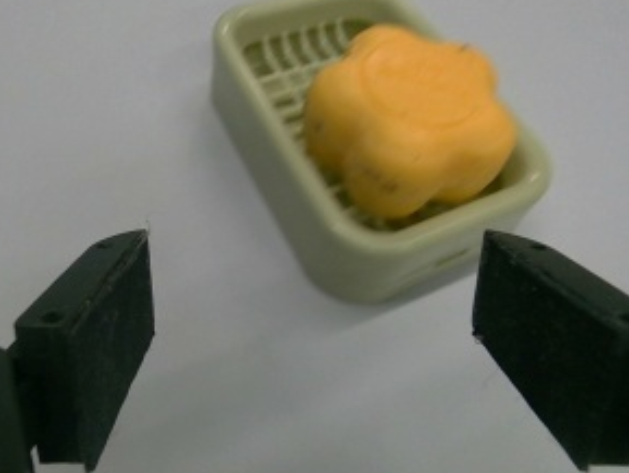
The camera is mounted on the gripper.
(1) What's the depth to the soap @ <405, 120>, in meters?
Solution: Looks like 0.152 m.
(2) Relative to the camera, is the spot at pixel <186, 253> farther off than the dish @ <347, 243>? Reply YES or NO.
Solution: YES
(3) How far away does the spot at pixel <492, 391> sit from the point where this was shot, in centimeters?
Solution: The depth is 15.6 cm.
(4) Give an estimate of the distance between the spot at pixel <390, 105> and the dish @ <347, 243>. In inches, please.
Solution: That's roughly 1.9 in.
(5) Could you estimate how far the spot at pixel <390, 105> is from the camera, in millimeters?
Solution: It's roughly 153 mm from the lens.
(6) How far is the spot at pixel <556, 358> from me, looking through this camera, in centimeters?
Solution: About 8.1 cm from the camera.
